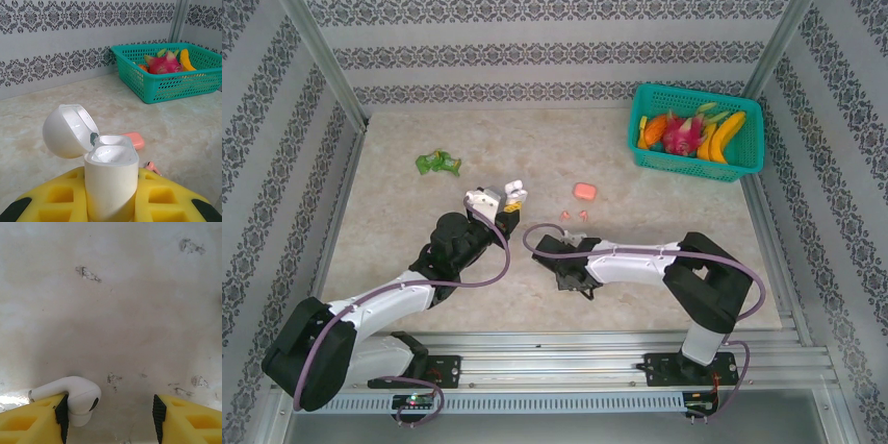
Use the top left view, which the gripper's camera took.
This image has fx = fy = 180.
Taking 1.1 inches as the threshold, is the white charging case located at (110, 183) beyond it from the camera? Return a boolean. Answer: true
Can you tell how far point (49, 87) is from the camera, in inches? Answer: 22.4 inches
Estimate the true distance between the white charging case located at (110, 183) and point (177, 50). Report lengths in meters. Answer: 0.706 meters
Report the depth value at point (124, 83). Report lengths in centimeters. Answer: 62.9 centimeters
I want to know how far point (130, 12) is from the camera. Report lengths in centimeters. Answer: 61.1 centimeters
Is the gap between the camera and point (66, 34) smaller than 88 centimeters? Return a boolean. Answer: true
